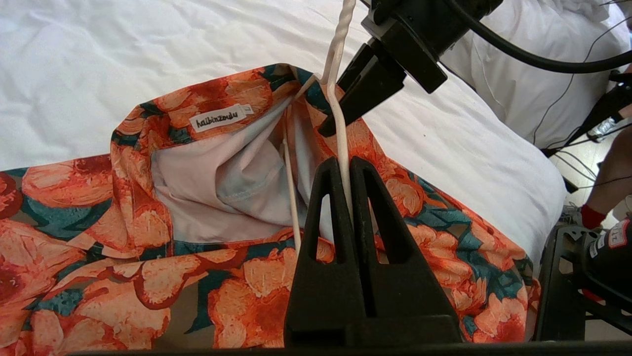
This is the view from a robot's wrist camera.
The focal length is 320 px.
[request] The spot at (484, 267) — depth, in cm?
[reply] about 37.9 cm
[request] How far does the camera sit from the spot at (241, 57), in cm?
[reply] about 47.1 cm
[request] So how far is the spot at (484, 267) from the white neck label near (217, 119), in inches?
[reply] about 13.4 in
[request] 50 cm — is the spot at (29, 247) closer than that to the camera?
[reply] yes
